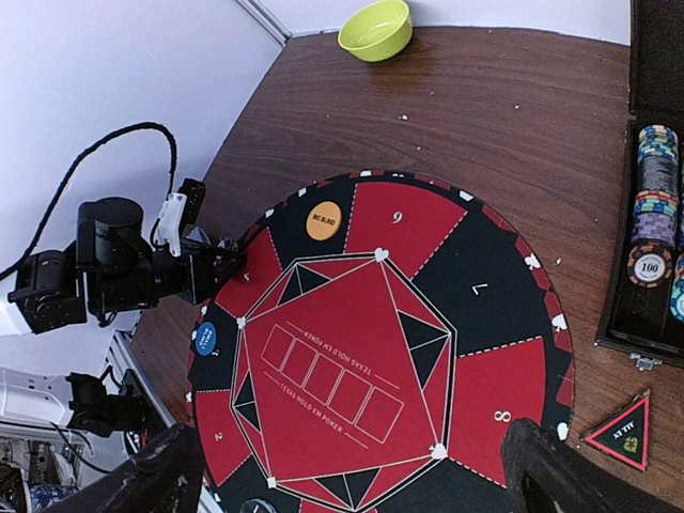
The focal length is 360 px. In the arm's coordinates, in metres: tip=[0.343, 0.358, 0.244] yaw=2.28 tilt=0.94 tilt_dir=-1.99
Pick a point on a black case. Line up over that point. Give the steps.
Black case: at (637, 325)
Where the gripper would land: (489, 408)
Gap right in the image ≈ 0.134 m
Gap up in the image ≈ 0.046 m
Image right, in the arm's axes = (cos(yaw), sin(yaw)) = (cos(2.28), sin(2.28)) = (-0.651, 0.759)
Image up, in the arm's axes = (-sin(yaw), cos(yaw)) = (-0.759, -0.651)
Move = gap right × image right + gap up × image up = 0.134 × (-0.651, 0.759) + 0.046 × (-0.759, -0.651) = (-0.122, 0.072) m
New position = tip + move = (0.343, 0.358) + (-0.122, 0.072) = (0.221, 0.430) m
Distance to move = √((-0.122)² + 0.072²) = 0.142 m
Lined up to begin with (within 0.02 m)? 0.142 ≥ 0.02, so no
